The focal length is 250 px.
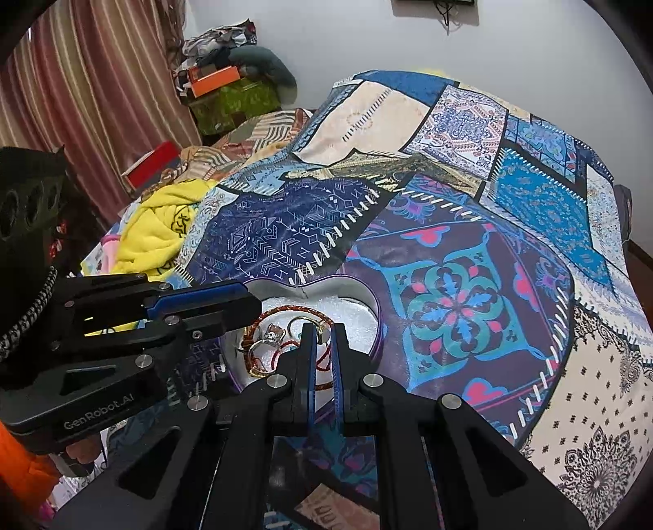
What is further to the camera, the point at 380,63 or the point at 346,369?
the point at 380,63

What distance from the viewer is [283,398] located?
0.233 feet

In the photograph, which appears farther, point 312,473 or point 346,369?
point 312,473

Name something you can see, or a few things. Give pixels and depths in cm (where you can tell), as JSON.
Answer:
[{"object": "gold ring", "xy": [300, 321]}, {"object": "heart-shaped tin", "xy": [369, 304], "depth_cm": 14.6}]

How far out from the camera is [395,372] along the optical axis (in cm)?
14.5

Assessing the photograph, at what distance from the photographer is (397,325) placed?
0.161m

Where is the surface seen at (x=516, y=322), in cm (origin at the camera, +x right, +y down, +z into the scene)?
(13.5, 3.6, 13.1)

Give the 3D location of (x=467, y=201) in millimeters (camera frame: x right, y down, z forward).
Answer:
(146, -67, 210)

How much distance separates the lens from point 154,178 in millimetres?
860

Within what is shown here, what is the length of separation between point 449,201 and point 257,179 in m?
0.255

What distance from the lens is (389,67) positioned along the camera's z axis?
0.951m

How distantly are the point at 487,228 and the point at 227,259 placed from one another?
0.241m

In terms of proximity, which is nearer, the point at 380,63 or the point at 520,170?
the point at 520,170

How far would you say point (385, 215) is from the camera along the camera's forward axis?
208 mm

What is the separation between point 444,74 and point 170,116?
64.92 inches

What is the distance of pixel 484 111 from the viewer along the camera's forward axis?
0.388 m

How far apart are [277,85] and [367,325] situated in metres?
1.729

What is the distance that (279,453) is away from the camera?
12.1 cm
